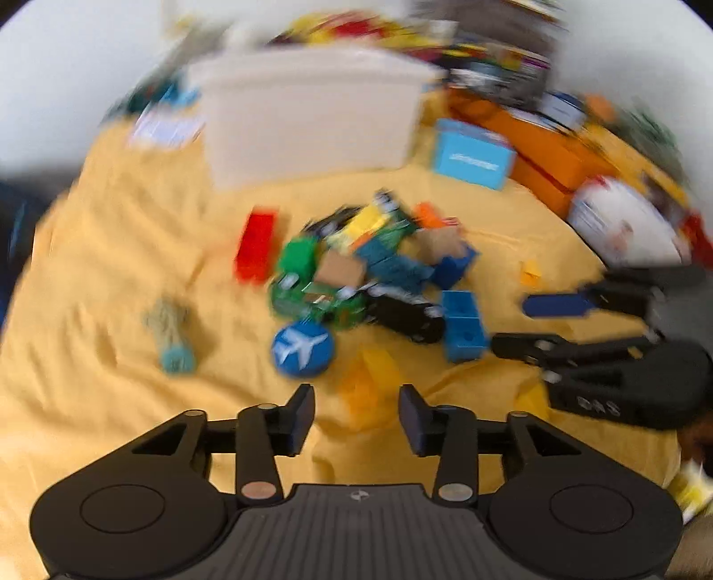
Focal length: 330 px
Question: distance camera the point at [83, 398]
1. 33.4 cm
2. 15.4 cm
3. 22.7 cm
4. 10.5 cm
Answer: 2.

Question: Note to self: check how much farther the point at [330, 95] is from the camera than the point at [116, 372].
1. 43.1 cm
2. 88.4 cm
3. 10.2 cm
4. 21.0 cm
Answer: 3.

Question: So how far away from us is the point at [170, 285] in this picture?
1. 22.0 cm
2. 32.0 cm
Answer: 1.

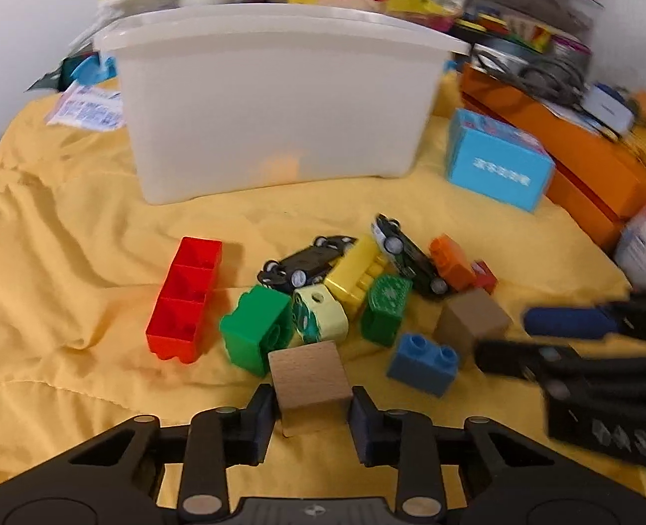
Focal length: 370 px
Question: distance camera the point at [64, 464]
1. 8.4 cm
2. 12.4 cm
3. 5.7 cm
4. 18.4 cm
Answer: 3.

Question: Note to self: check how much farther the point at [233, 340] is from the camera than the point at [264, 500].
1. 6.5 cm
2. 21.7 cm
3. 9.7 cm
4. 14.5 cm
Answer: 3.

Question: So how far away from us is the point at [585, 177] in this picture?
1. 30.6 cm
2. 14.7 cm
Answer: 1.

